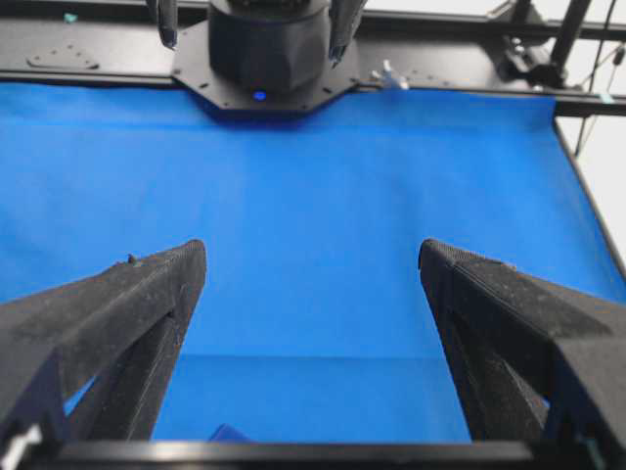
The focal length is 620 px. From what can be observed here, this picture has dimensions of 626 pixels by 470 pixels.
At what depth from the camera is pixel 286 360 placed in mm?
458

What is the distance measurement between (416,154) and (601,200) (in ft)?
0.599

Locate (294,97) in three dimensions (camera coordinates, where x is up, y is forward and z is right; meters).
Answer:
(0.136, 0.633, -0.009)

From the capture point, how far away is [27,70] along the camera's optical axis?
2.143ft

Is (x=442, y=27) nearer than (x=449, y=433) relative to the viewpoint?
No

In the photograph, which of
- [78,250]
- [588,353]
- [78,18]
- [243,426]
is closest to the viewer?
[588,353]

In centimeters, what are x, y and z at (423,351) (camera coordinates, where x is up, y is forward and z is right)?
(-9.1, 47.1, 9.0)

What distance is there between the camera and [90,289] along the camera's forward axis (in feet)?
0.391

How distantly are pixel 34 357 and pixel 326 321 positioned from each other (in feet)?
1.309

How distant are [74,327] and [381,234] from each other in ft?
1.514

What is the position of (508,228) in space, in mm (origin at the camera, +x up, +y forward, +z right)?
(2, 564, 186)

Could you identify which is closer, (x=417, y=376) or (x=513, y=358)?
(x=513, y=358)

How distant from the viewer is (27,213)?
534mm

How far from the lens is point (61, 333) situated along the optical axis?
0.318 feet

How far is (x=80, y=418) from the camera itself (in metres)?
0.126

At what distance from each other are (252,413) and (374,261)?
0.553 ft

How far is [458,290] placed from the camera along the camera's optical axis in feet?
0.425

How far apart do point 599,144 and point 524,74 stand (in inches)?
5.32

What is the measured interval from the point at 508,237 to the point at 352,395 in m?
0.217

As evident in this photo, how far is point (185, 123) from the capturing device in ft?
2.056

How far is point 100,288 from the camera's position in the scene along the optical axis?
0.394 feet

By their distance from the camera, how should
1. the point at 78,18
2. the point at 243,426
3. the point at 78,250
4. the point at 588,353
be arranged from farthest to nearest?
the point at 78,18 → the point at 78,250 → the point at 243,426 → the point at 588,353
